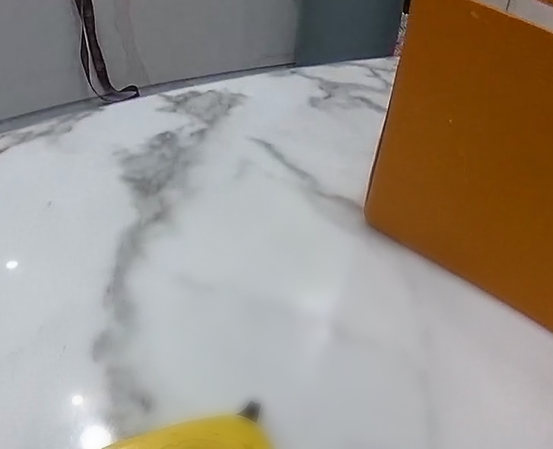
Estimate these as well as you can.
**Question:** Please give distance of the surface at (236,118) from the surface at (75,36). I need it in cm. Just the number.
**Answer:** 95.8

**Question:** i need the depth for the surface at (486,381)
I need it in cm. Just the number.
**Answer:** 19.8

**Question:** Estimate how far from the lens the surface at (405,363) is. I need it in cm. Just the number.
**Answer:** 20.0

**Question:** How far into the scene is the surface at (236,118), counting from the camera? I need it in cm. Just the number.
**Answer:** 33.7

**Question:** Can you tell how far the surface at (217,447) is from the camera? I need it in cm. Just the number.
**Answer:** 12.3

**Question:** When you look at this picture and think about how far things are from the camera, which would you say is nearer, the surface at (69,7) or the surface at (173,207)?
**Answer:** surface at (173,207)

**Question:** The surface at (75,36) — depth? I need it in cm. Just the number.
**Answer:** 113.4

